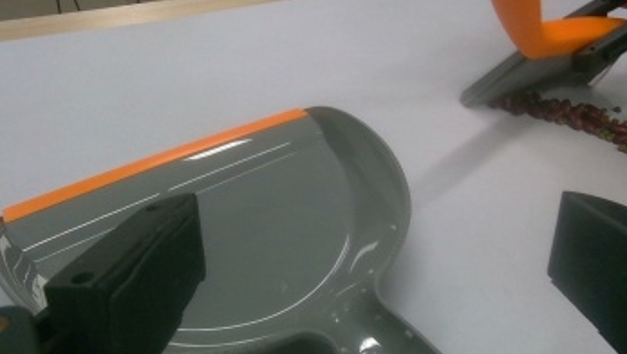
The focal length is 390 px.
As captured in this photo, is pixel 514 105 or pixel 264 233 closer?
pixel 264 233

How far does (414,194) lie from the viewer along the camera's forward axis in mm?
229

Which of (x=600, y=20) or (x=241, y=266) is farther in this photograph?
(x=600, y=20)

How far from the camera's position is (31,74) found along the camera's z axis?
291mm

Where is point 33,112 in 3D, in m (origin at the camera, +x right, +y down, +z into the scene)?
(-0.178, -0.041, 0.260)

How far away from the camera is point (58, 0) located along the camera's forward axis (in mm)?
1172

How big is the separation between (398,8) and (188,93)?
27.6cm

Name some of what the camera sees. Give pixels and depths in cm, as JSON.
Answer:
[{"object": "dustpan", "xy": [253, 230], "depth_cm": 20.1}]

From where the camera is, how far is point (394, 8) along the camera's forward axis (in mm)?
443

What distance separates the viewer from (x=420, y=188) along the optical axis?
23.2cm

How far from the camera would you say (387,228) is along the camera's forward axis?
209mm

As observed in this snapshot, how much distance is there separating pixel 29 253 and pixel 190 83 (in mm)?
162

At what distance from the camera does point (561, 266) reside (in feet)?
0.28

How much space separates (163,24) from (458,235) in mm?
317

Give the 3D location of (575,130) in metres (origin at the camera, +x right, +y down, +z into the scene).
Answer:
(0.203, -0.036, 0.290)

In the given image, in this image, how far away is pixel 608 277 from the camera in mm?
72

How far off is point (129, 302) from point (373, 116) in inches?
9.50

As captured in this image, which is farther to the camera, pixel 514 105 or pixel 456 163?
pixel 514 105
